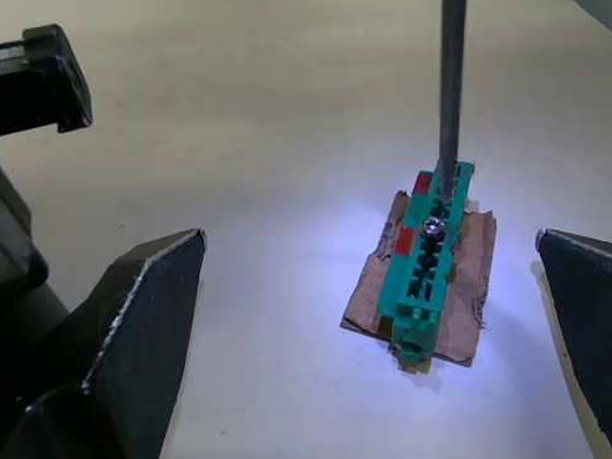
What's the length of the vector from the small green-topped block seen at (431, 261) to the spot at (414, 301)?
The straight-line distance between the small green-topped block seen at (431, 261) and the spot at (414, 301) is 12 millimetres.
The small green-topped block seen at (431, 261) — depth?
Looking through the camera, the small green-topped block seen at (431, 261) is about 101 millimetres away.
distance the spot at (516, 363) and the spot at (375, 375)
The direct distance between the spot at (516, 363) and the spot at (375, 375) works out to 28 millimetres.
